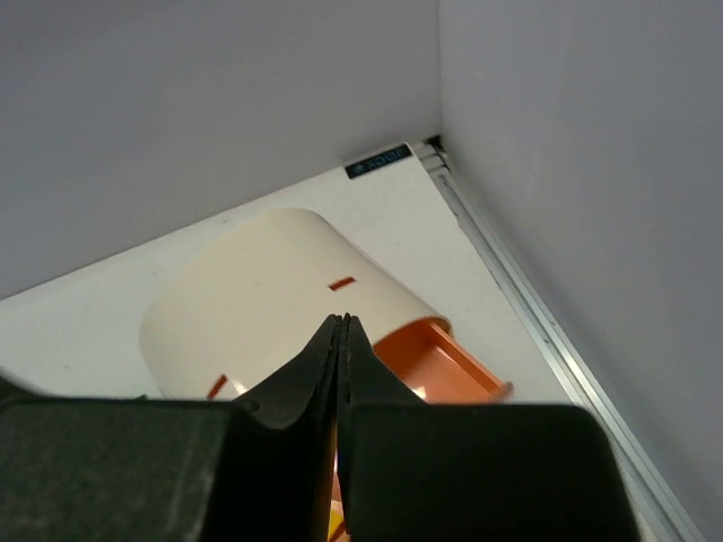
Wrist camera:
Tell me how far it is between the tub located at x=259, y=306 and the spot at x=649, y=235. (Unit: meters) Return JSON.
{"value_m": 0.318}
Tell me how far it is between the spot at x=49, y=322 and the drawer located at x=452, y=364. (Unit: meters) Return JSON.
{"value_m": 0.630}
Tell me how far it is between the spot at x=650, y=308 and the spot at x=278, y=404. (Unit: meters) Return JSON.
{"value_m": 0.417}
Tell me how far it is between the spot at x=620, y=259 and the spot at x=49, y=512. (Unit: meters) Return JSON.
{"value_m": 0.461}
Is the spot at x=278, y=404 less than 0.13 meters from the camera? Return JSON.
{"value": true}
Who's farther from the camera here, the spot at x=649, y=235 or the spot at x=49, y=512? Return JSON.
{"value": "spot at x=649, y=235"}
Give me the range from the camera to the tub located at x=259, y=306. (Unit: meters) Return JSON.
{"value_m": 0.318}
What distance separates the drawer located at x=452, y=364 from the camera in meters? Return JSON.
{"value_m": 0.349}
